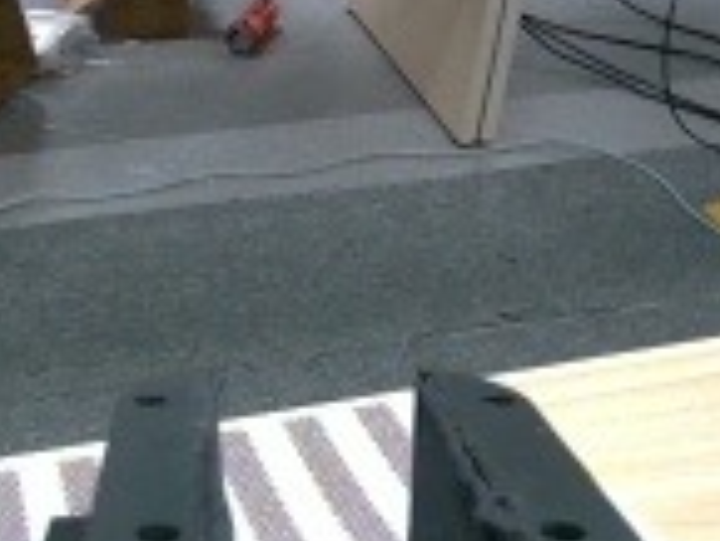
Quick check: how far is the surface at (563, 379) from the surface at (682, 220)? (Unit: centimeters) approx. 136 cm
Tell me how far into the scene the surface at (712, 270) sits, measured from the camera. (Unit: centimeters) approx. 155 cm
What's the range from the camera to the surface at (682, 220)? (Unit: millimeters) approx. 1650 mm
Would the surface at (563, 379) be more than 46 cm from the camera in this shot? nope
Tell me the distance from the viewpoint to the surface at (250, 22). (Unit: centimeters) approx. 200 cm
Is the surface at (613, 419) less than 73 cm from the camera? yep
